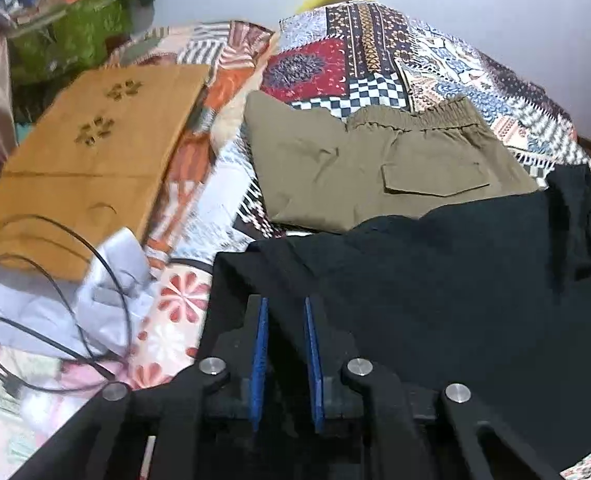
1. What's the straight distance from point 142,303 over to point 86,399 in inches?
That's roughly 5.4 inches.
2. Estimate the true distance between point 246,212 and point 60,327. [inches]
12.9 inches
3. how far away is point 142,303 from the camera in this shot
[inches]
12.9 inches or so.
